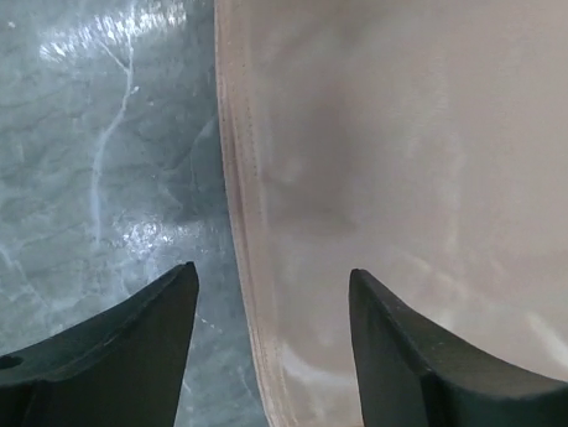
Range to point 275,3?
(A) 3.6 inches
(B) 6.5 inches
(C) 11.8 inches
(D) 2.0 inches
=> B
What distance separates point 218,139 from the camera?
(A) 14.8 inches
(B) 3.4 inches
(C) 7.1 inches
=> C
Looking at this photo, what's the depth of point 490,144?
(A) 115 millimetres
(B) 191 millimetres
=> B
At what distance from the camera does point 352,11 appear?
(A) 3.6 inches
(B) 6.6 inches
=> B
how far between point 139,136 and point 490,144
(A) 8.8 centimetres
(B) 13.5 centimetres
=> B
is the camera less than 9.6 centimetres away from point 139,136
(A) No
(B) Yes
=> A
